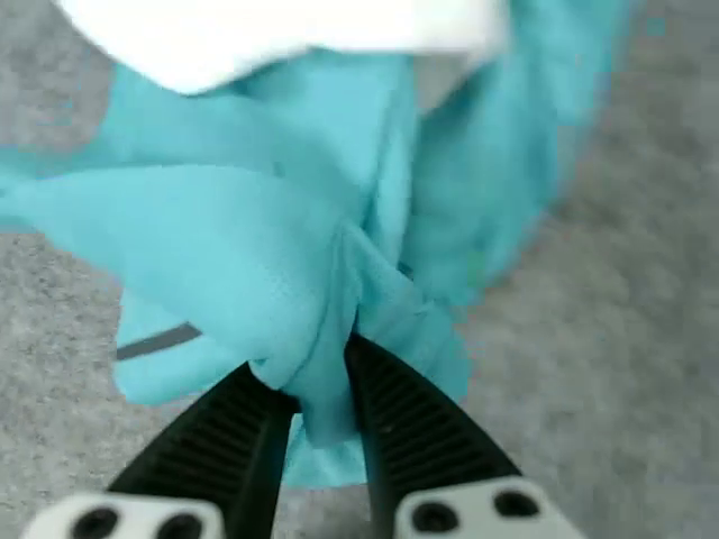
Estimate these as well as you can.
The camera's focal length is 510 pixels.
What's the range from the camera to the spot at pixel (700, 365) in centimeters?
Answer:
21.0
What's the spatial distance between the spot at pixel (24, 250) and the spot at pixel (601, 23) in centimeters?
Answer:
21.0
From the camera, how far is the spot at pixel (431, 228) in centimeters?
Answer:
16.6
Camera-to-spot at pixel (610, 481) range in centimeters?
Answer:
23.0
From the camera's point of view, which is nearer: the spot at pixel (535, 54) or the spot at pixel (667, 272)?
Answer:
spot at pixel (535, 54)
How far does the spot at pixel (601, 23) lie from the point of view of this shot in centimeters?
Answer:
15.6
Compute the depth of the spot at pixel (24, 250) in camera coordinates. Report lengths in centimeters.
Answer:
18.9
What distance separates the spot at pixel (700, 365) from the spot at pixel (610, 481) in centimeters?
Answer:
6.5
